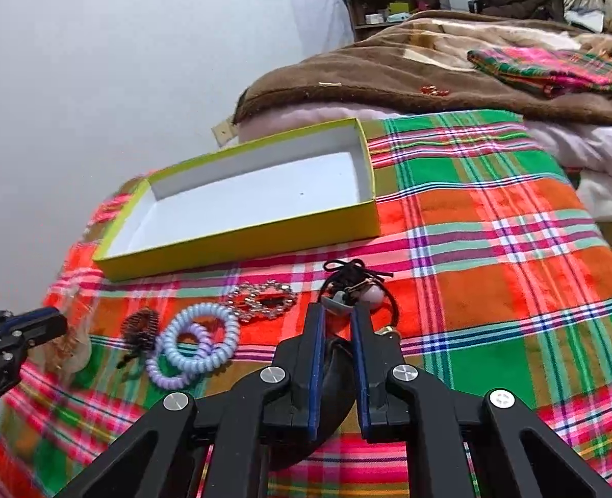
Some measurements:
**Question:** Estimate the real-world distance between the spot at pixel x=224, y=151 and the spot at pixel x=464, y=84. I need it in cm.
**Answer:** I'd say 45.8 cm.

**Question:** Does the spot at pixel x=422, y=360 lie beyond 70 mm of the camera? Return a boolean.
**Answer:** True

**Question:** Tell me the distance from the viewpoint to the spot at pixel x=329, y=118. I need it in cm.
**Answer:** About 47.5 cm.

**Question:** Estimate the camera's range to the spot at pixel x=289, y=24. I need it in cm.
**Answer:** 140.1 cm from the camera.

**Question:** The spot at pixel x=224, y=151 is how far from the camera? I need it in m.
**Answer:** 0.346 m from the camera.

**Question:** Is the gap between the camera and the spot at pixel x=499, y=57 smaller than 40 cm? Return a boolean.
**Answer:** False

